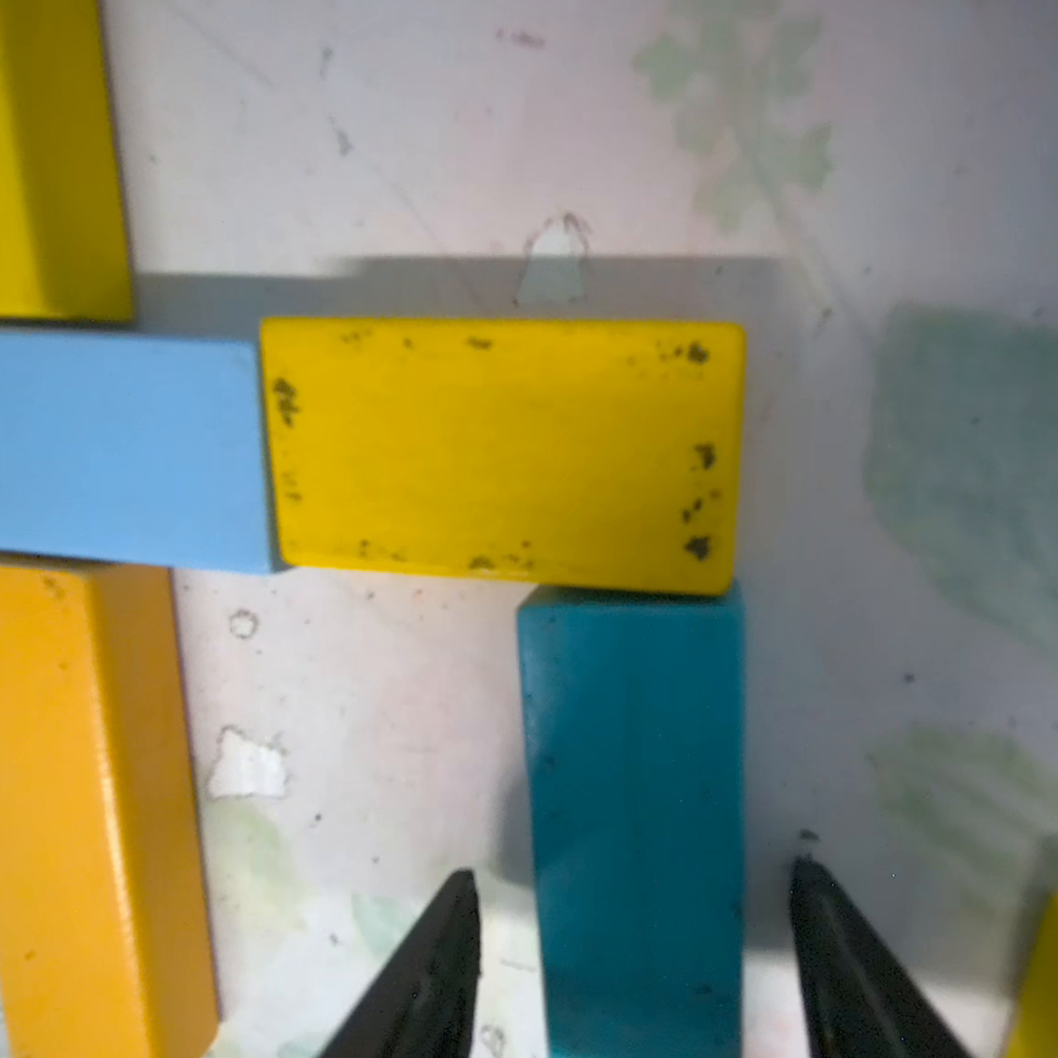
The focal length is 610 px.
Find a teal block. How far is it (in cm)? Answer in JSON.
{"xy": [633, 665], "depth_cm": 7.6}
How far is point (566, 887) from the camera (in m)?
0.082
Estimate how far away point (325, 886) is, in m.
0.111
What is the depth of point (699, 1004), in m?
0.085
